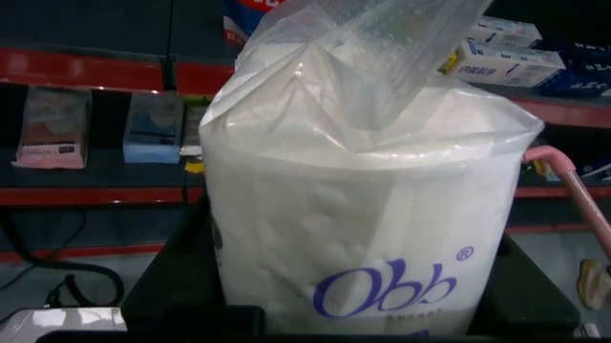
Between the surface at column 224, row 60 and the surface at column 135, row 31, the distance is 11 centimetres.
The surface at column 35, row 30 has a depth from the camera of 36 centimetres.
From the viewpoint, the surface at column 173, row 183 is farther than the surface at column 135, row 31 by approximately 36 centimetres.
